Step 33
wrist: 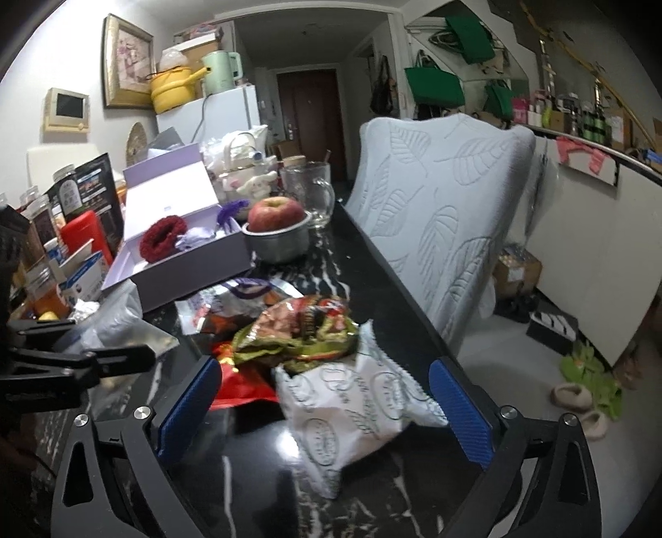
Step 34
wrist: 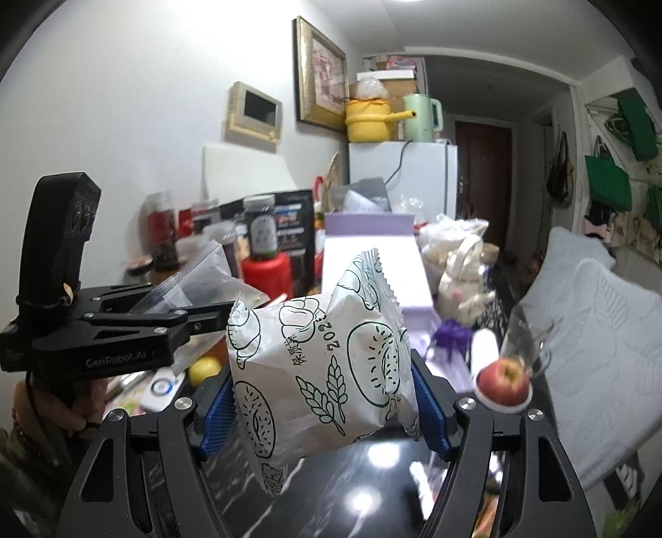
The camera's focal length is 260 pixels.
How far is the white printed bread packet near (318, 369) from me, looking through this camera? 8.0 cm.
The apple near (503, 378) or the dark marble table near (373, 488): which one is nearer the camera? The dark marble table.
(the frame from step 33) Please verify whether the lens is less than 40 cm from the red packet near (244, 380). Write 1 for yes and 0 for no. 1
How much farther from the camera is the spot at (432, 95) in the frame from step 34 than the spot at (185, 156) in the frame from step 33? 170.5 cm.
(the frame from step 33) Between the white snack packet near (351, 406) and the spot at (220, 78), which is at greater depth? The spot at (220, 78).
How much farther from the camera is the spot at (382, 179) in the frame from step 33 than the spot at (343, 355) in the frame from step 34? 45.2 cm.
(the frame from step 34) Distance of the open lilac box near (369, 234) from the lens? 61.9 cm.
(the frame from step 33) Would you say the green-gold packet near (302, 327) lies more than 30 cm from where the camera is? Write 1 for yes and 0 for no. 0
